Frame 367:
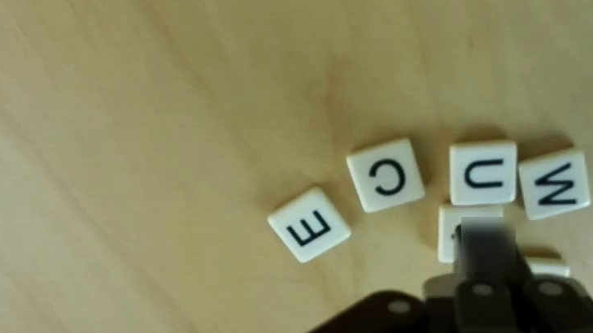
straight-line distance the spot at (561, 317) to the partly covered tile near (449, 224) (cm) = 6.3
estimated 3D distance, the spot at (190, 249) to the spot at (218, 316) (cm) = 2.5
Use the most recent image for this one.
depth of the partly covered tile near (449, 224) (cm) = 17.2
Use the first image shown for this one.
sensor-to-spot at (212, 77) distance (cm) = 16.7
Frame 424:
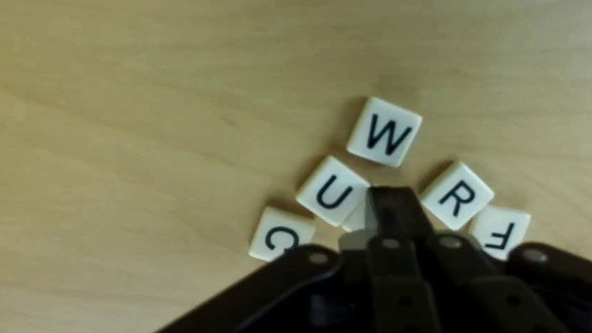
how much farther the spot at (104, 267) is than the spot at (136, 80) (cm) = 2.4
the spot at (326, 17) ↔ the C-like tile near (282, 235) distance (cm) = 7.2
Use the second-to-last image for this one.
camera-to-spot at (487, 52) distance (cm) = 15.6
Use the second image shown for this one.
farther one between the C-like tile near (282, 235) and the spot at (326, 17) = C-like tile near (282, 235)
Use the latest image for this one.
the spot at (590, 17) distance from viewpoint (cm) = 15.7
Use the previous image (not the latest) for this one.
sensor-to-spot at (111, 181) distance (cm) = 18.2
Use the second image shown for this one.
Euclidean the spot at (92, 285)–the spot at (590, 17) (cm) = 18.4
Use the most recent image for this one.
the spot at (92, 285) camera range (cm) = 18.1
